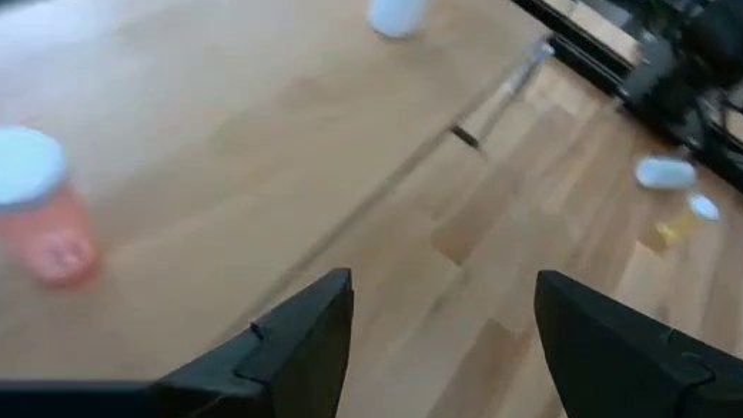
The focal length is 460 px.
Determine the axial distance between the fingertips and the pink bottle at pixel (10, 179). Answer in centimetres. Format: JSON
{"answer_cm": 2.2}

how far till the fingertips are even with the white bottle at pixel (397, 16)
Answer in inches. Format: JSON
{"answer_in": 8.7}

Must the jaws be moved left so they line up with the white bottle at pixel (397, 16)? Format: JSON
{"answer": true}

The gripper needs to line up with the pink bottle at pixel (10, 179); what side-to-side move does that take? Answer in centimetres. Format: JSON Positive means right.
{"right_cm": -11.9}

